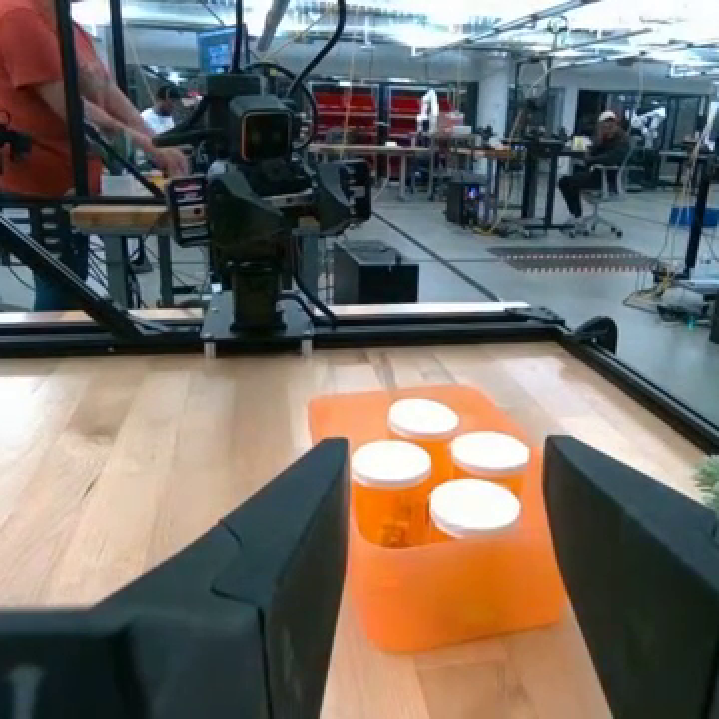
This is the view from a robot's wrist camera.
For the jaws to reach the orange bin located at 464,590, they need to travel 0.8 in right, 6.3 in down and 6.3 in forward.
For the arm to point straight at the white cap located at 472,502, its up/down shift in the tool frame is 5.2 in down.
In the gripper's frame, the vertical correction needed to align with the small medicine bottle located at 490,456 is 5.3 in down.
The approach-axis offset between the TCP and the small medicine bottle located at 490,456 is 9.6 in.
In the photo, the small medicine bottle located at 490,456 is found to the right of the gripper.
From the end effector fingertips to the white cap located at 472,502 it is 9.2 in.
